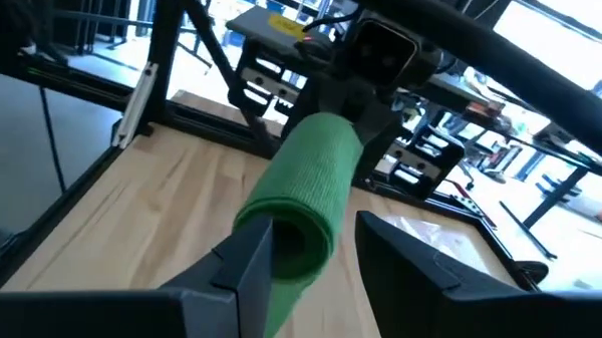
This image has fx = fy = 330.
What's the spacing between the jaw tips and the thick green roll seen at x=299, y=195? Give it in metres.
0.012
